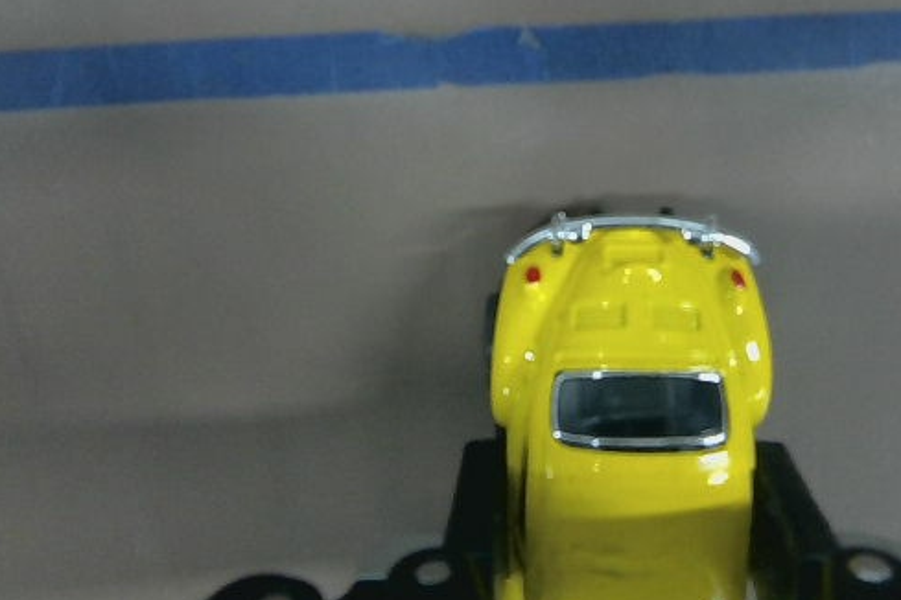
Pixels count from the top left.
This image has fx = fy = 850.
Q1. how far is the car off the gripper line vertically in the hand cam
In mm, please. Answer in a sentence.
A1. Measured in the wrist cam image, the car's vertical distance from the end effector's aim line is 34 millimetres up.

